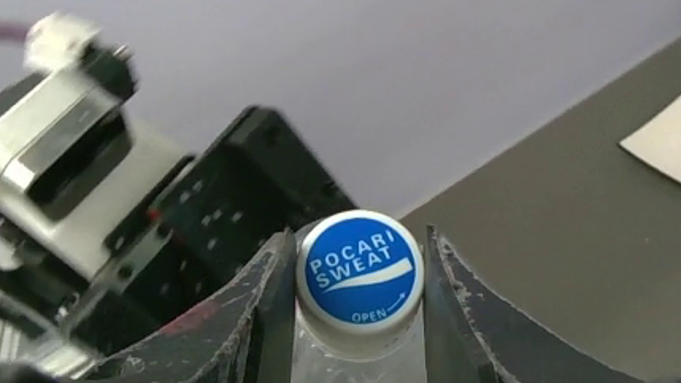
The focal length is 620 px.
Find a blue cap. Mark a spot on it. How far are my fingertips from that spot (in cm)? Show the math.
Where the fingertips would meet: pixel (363, 245), depth ≈ 14.9 cm
Blue cap: pixel (359, 258), depth ≈ 12.5 cm
Ahead = object depth - fingertip depth = 12.5 - 14.9 = -2.4 cm
Right of the fingertips ≈ 0.0 cm
Down from the fingertips ≈ -0.1 cm
Straight-line distance = √(ahead² + right² + down²) = √((-2.4)² + 0.0² + (-0.1)²) = 2.4 cm
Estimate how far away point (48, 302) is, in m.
0.253
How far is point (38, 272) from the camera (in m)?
0.240
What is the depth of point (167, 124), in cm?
73.8
